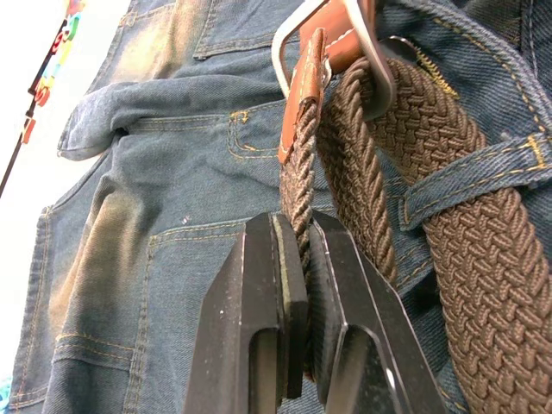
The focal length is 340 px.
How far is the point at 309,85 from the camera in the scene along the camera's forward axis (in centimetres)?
8.9

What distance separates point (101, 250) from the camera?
0.241m

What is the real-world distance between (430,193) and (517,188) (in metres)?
0.025

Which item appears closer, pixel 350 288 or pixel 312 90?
pixel 350 288

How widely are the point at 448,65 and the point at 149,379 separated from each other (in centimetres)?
22.0

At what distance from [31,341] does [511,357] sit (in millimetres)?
350

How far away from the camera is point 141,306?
21.9cm

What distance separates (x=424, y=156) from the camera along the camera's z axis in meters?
0.113

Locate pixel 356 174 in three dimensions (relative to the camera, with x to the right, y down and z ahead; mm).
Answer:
(23, -9, 98)

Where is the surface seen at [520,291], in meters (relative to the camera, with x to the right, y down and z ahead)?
(0.063, 0.022, 0.087)

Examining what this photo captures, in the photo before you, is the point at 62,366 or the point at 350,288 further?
the point at 62,366

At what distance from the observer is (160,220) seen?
238 millimetres

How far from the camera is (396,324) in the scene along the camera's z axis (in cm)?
6.0

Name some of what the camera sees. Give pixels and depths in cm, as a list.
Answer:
- buckle (362, 44): 10.0 cm
- braided belt (345, 172): 10.1 cm

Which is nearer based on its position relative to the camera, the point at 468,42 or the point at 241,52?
the point at 468,42

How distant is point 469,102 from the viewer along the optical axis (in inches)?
4.73

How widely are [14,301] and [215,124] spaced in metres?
0.304

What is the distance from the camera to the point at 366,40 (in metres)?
0.099
